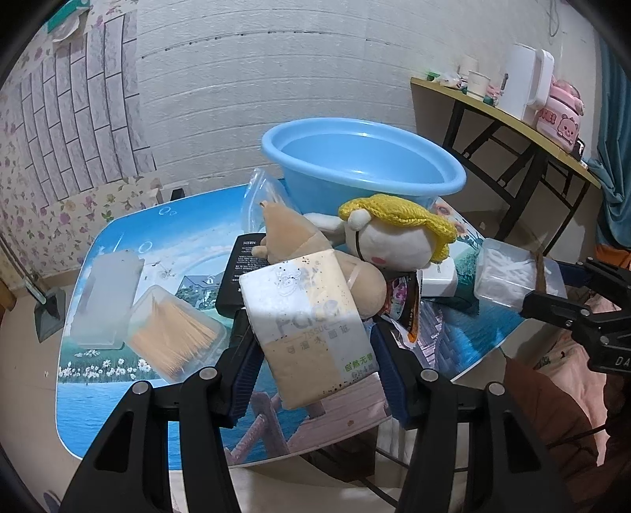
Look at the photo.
Looking through the camera, the spot at pixel x=409, y=384 is about 7.2 centimeters away.
Along the optical axis, the spot at pixel x=520, y=238 is offset behind the spot at pixel x=414, y=365 by 113.4 centimeters.
From the camera's viewpoint, the farther of the spot at pixel x=184, y=173 and the spot at pixel x=258, y=431 is the spot at pixel x=184, y=173.
The camera sees the spot at pixel x=304, y=64 at a depth of 53.7 centimeters.
Measured from the camera, the spot at pixel x=344, y=95 is 64.0 centimeters away.
